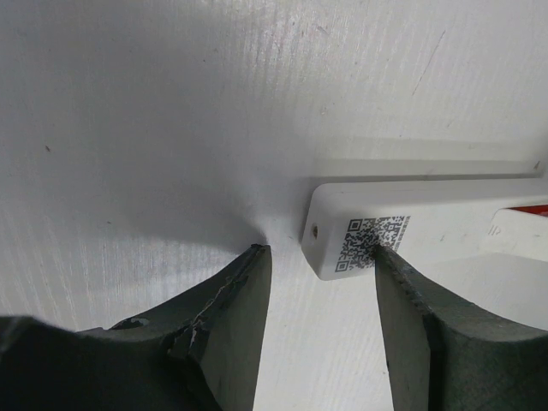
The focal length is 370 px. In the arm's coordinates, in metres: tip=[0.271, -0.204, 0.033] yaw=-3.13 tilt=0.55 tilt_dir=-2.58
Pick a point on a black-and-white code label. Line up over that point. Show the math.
Black-and-white code label: pixel (370, 231)
Spot straight below the gripper: (322, 255)
Error right in the picture: about 0.015 m
Error up in the picture: about 0.013 m
Picture right, in the arm's axes = (cos(yaw), sin(yaw)) = (cos(-3.13), sin(-3.13)) = (-1.000, -0.012)
Picture up, in the arm's axes = (-sin(yaw), cos(yaw)) = (0.012, -1.000)
Move = error right * picture right + error up * picture up = 0.015 * (-1.000, -0.012) + 0.013 * (0.012, -1.000) = (-0.015, -0.013) m
New position = tip + move = (0.271, -0.204) + (-0.015, -0.013) = (0.256, -0.217) m
Length of the move = sqrt((-0.015)^2 + (-0.013)^2) = 0.01985 m
Already lined up (within 0.02 m)? 0.01985 < 0.02, so yes
